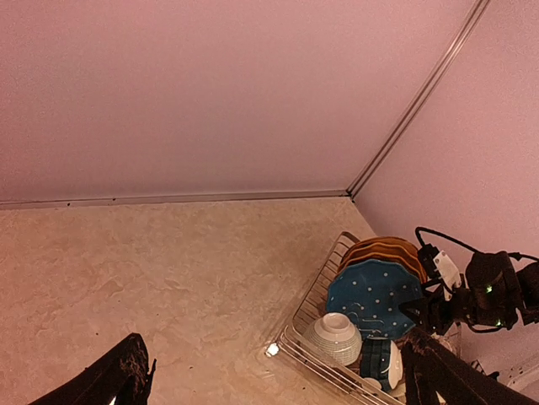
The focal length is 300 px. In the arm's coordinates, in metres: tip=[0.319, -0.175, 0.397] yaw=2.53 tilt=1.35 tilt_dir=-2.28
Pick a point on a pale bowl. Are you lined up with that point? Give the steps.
Pale bowl: at (336, 335)
Spot straight below the gripper: below the image
Gap right in the image ≈ 0.241 m
Gap up in the image ≈ 0.164 m
Image right, in the arm's axes = (cos(yaw), sin(yaw)) = (cos(2.53), sin(2.53)) = (-0.819, 0.574)
Image up, in the arm's axes = (-sin(yaw), cos(yaw)) = (-0.574, -0.819)
Move = gap right * image right + gap up * image up = 0.241 * (-0.819, 0.574) + 0.164 * (-0.574, -0.819) = (-0.292, 0.004) m
Target = tip + move = (0.319, -0.175) + (-0.292, 0.004) = (0.027, -0.171) m
Distance to move = sqrt((-0.292)^2 + 0.004^2) = 0.292 m
Lined up (within 0.02 m)? 0.292 >= 0.02, so no
